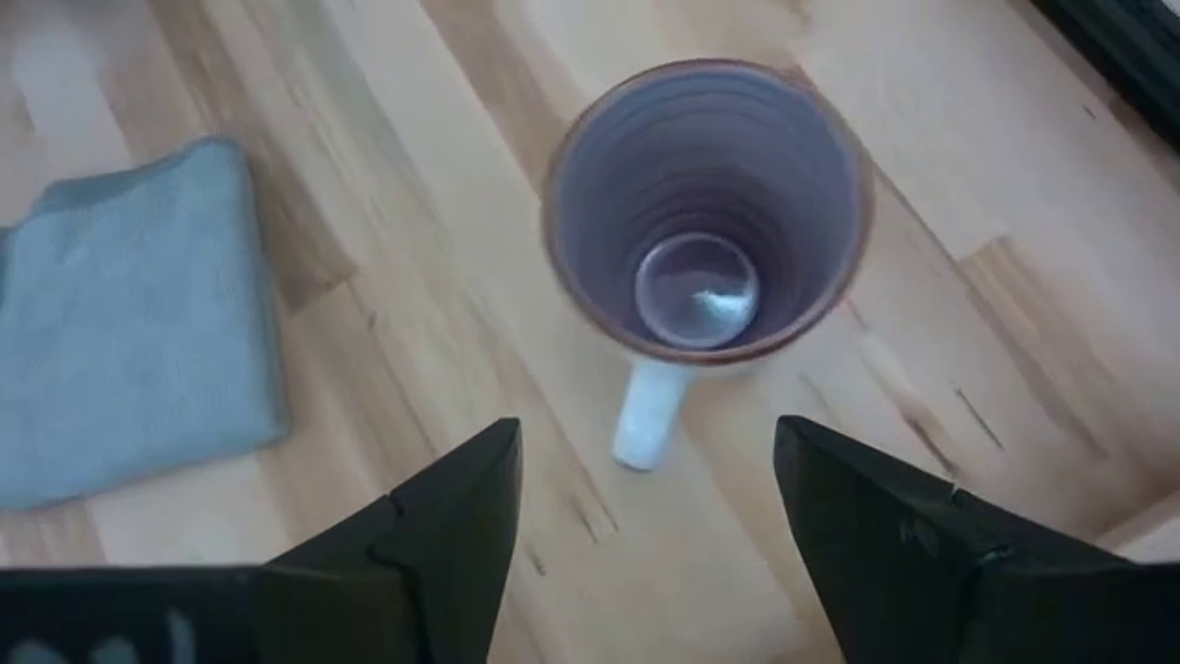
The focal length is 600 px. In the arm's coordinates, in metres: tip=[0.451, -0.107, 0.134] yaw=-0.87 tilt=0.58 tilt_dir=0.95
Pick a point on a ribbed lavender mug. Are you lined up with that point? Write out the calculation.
Ribbed lavender mug: pixel (707, 213)
Spot straight below the gripper: (671, 450)
Gap right in the picture ≈ 0.016 m
Gap up in the picture ≈ 0.090 m
Picture right, in the arm's axes = (cos(yaw), sin(yaw)) = (cos(-0.87), sin(-0.87)) = (0.645, -0.764)
Picture up, in the arm's axes = (-sin(yaw), cos(yaw)) = (0.764, 0.645)
Move = gap right × picture right + gap up × picture up = 0.016 × (0.645, -0.764) + 0.090 × (0.764, 0.645) = (0.079, 0.046) m
New position = tip + move = (0.451, -0.107) + (0.079, 0.046) = (0.530, -0.061) m
Length of the move = √(0.079² + 0.046²) = 0.091 m
Lined up (within 0.02 m)? 0.091 ≥ 0.02, so no
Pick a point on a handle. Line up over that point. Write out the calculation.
Handle: pixel (660, 380)
Spot straight below the gripper: (671, 450)
Gap right in the picture ≈ -0.001 m
Gap up in the picture ≈ 0.018 m
Picture right, in the arm's axes = (cos(yaw), sin(yaw)) = (cos(-0.87), sin(-0.87)) = (0.645, -0.764)
Picture up, in the arm's axes = (-sin(yaw), cos(yaw)) = (0.764, 0.645)
Move = gap right × picture right + gap up × picture up = -0.001 × (0.645, -0.764) + 0.018 × (0.764, 0.645) = (0.013, 0.012) m
New position = tip + move = (0.451, -0.107) + (0.013, 0.012) = (0.464, -0.095) m
Length of the move = √(0.013² + 0.012²) = 0.018 m
Lined up already (within 0.02 m)? 0.018 < 0.02, so yes
